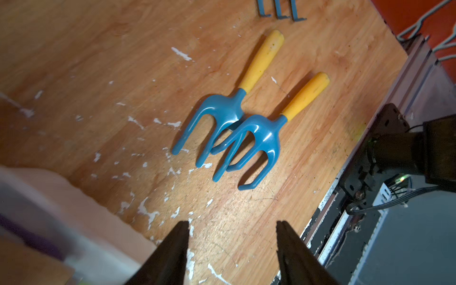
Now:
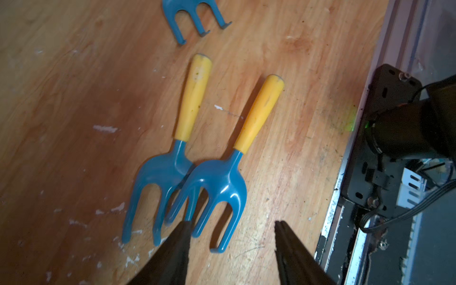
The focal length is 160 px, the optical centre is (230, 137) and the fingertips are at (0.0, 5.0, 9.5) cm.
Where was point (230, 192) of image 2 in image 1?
[270, 146]
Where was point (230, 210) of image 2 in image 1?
[263, 161]
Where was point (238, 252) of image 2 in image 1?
[258, 197]
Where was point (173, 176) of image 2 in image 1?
[228, 117]
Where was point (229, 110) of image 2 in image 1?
[281, 85]
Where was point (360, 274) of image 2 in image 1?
[335, 245]
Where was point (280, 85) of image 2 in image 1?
[327, 83]
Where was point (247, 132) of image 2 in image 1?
[295, 106]
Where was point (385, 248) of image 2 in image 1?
[357, 231]
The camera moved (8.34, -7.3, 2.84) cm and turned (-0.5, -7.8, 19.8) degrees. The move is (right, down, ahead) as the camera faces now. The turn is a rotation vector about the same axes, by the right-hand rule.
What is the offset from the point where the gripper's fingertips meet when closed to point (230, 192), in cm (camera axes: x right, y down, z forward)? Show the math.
In image 1: (270, 146)
Lens distortion: small
Corrected for the turn = (270, 146) rotated by (0.5, 7.8, -19.8) degrees = (294, 126)
Disparity in y = 126 - 192 = -66 px
Pixels from centre = 126 - 137 = -11 px
Depth = (focal length · move down - pixels from centre · move ahead) / disparity = (160 · (-7.3) - (-11) · 2.84) / (-66) = (-1168 - (-31.24)) / (-66) = -1136.76 / (-66) = 17.2 cm
Right of the camera ≈ 0.0 cm
Down from the camera ≈ 5.6 cm
From the fingertips = (right, down, depth) - fingertips = (0.0, 5.6, 17.2) - (0.0, 5.0, 9.5) = (0.0, 0.6, 7.7) cm
Would the fingertips close on that exact spot? no
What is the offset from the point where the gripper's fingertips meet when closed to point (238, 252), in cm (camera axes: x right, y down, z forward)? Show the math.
In image 1: (258, 197)
Lens distortion: small
Corrected for the turn = (258, 197) rotated by (0.5, 7.8, -19.8) degrees = (300, 181)
Disparity in y = 181 - 252 = -71 px
Pixels from centre = 181 - 137 = 44 px
Depth = (focal length · move down - pixels from centre · move ahead) / disparity = (160 · (-7.3) - 44 · 2.84) / (-71) = (-1168 - 124.96) / (-71) = -1292.96 / (-71) = 18.2 cm
Right of the camera ≈ 0.9 cm
Down from the camera ≈ 12.2 cm
From the fingertips = (right, down, depth) - fingertips = (0.9, 12.2, 18.2) - (0.0, 5.0, 9.5) = (0.9, 7.2, 8.7) cm
Would the fingertips close on that exact spot? no
